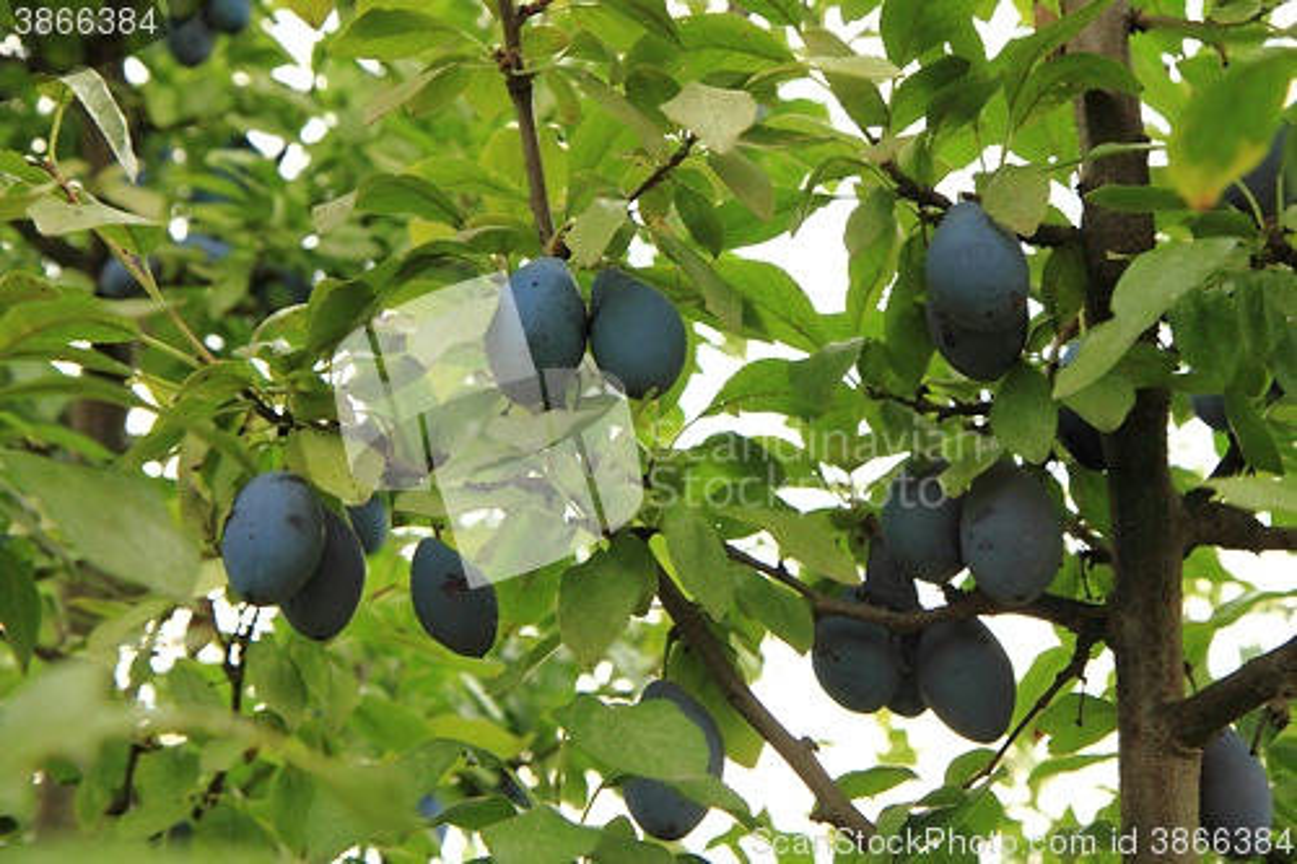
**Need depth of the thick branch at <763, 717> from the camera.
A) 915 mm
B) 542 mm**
B

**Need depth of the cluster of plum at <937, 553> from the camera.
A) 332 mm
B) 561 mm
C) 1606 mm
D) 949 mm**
B

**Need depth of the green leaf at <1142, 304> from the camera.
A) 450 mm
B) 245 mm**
A

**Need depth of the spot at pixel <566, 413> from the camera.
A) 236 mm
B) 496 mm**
B

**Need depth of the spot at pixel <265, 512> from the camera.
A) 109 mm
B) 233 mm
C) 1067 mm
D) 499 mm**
D

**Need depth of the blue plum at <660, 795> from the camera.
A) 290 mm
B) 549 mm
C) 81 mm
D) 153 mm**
B

